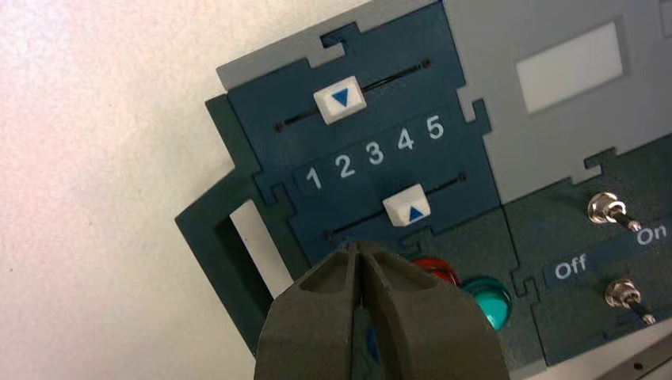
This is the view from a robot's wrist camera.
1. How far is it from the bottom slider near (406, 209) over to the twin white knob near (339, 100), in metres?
0.056 m
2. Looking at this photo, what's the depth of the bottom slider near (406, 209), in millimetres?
152 mm
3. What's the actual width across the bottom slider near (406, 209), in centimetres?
1.8 cm
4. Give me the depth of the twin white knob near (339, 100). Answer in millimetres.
136 mm
